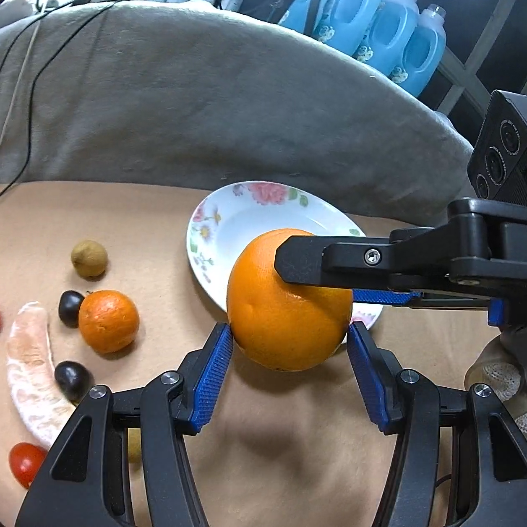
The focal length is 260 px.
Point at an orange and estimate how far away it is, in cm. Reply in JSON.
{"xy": [286, 327], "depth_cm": 10.2}
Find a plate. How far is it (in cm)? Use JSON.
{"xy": [240, 211], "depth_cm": 24.1}
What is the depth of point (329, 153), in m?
0.276
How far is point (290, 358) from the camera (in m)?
0.107
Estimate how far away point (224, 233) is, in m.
0.218
